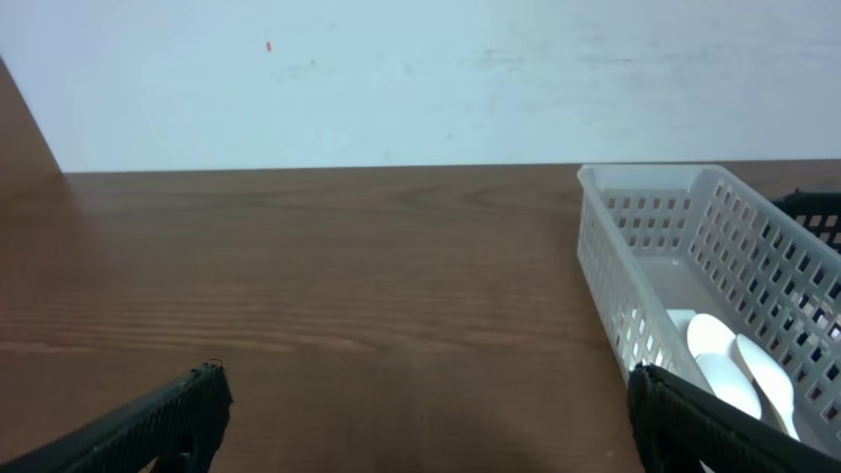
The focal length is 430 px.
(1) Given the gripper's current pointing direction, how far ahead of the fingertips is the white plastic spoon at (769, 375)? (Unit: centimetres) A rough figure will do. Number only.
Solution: 13
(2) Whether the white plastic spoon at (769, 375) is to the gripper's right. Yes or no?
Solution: yes
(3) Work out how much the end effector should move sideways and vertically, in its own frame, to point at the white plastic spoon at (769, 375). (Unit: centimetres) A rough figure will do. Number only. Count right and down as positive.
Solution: (22, 13)
